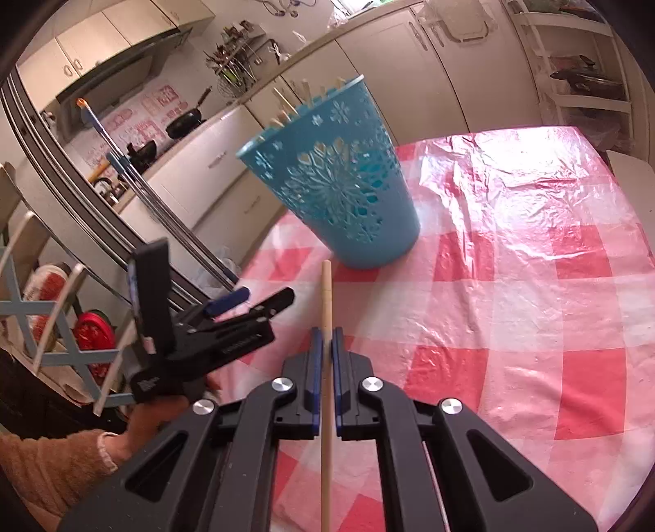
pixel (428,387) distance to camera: 14.2 centimeters
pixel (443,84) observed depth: 72.0 centimeters
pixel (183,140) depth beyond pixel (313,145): 82.4 centimeters
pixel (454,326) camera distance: 16.0 centimeters
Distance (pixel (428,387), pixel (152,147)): 157.6 centimeters
